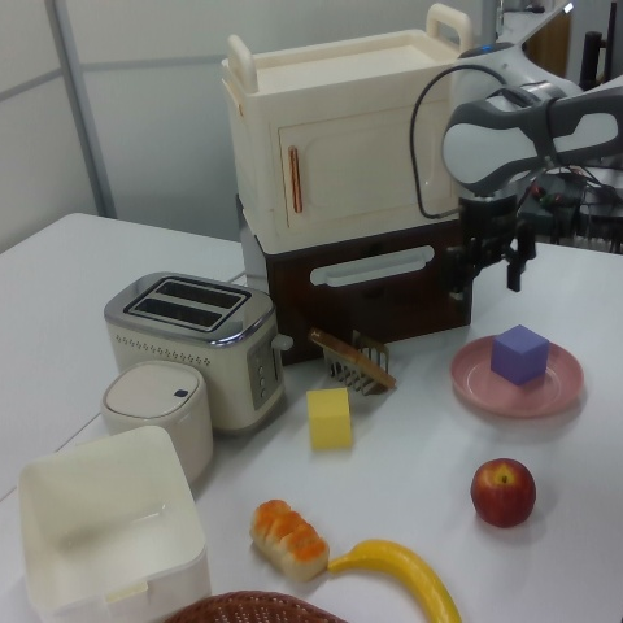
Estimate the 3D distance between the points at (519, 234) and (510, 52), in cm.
26.5
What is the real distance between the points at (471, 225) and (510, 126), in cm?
23.6
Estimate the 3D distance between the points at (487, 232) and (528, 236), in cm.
9.6
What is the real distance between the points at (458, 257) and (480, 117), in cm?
24.3
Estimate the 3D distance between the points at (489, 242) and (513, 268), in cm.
8.0
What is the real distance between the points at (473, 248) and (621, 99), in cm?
35.5
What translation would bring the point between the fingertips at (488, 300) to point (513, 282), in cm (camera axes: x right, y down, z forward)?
3.7, -2.6, 0.8
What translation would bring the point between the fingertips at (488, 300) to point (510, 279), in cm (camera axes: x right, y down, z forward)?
3.4, -3.0, 1.1
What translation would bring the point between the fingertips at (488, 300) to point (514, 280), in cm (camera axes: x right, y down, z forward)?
3.8, -2.8, 0.4
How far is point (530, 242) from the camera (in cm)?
108.9
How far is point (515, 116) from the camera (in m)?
0.796
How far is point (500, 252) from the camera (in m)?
1.070
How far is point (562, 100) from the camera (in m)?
0.761
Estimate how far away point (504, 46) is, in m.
0.917
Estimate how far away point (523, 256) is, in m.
1.102
